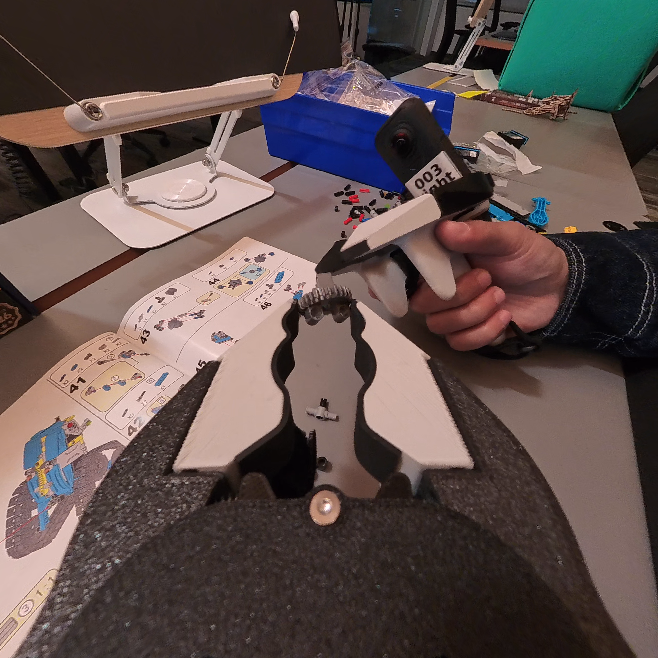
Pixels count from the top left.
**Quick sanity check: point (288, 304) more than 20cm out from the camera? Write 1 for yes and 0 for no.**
0

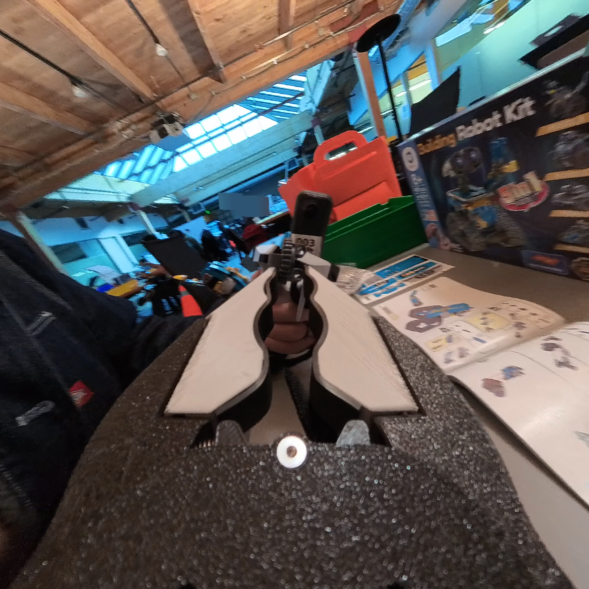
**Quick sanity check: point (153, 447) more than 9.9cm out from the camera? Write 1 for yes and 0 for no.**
0

